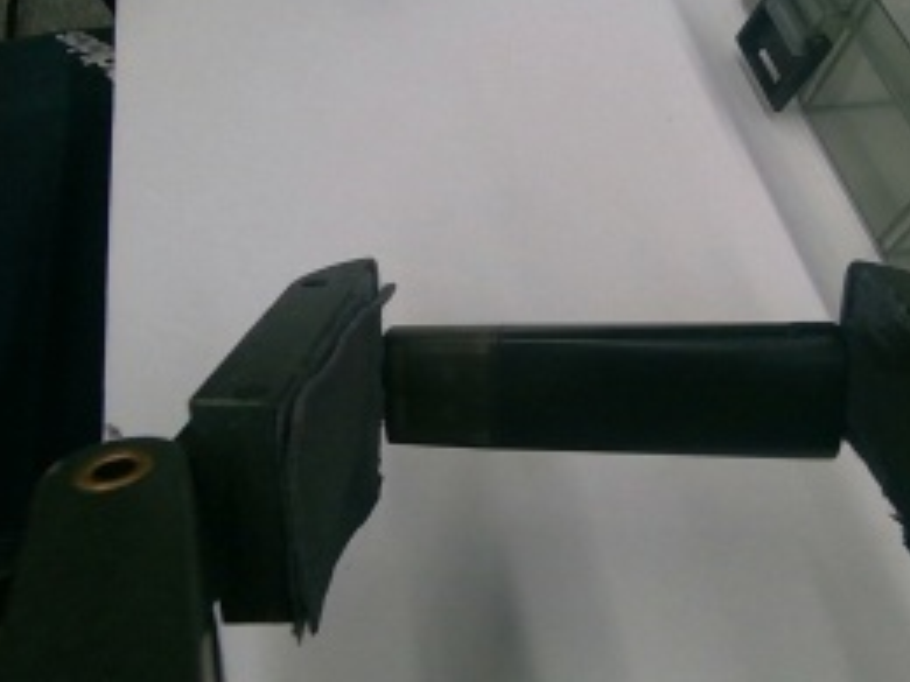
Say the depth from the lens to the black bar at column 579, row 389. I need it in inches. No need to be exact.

3 inches

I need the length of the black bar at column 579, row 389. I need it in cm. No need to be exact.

5 centimetres

